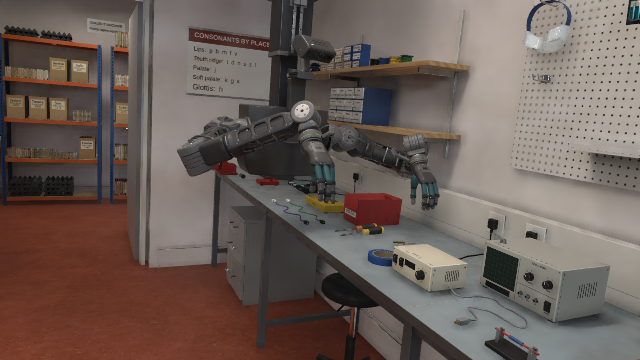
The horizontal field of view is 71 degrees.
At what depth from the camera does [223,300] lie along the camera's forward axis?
3.100 m

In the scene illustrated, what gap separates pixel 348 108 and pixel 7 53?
469.7cm

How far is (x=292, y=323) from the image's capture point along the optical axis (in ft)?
8.510

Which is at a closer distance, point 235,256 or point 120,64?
point 235,256

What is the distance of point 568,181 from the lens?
5.019 ft

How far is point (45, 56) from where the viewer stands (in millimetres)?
5300

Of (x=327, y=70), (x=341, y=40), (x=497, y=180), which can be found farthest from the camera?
(x=341, y=40)

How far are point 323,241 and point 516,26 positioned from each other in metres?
1.126

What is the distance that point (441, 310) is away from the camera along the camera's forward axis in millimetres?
1214

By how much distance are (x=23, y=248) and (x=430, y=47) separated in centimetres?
366.8

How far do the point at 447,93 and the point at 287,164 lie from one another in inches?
34.68

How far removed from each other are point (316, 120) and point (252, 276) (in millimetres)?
2032

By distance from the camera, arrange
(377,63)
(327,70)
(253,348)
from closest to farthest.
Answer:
(377,63), (253,348), (327,70)

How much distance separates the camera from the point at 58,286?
3114 millimetres

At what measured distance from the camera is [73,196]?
534.9 centimetres

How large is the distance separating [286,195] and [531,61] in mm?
1475

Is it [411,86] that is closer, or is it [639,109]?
[639,109]

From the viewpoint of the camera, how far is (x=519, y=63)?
1.717 meters

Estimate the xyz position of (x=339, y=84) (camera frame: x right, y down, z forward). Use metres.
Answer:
(0.135, -0.661, 3.081)

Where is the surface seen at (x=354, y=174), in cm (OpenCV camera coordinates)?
(21.0, -3.4, 271.5)

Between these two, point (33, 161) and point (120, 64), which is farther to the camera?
point (120, 64)

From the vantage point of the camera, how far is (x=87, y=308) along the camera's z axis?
2833 millimetres

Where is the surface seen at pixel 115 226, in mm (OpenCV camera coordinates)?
(-2120, 482, 4617)
